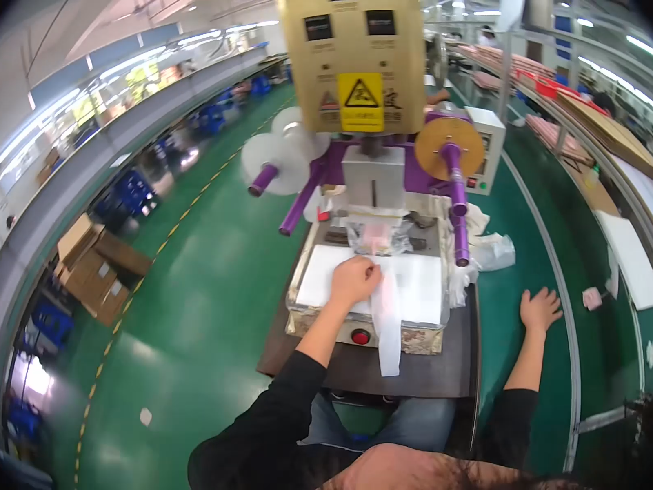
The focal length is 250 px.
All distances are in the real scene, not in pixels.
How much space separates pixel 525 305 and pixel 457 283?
20.6 cm

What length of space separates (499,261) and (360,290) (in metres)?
0.386

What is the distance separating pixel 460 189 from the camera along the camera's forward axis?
0.352 metres

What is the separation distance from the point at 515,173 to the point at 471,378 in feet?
2.819

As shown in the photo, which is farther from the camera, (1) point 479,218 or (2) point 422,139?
(1) point 479,218

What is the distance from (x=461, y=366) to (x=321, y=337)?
35.7 cm

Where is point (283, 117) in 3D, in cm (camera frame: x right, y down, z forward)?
(-10.2, -30.3, 53.9)

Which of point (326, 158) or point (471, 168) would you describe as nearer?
point (471, 168)

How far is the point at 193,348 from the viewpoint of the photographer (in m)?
2.177

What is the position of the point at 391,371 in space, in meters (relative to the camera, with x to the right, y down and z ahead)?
(0.137, 0.265, 0.467)

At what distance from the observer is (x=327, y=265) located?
2.106 ft

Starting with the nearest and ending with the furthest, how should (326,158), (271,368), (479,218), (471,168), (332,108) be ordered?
(332,108), (471,168), (271,368), (326,158), (479,218)

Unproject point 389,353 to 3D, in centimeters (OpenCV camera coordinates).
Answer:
(13.3, 22.7, 48.2)

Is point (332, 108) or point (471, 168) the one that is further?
point (471, 168)

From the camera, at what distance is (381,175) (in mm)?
481

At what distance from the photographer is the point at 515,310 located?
487mm

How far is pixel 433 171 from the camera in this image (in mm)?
471

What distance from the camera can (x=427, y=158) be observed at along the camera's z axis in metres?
0.464

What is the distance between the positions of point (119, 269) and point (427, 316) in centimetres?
216.7

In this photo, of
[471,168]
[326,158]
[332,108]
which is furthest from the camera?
[326,158]

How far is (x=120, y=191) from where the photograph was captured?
2141 mm

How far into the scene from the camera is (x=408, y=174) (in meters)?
0.581

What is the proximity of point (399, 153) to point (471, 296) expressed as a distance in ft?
1.434
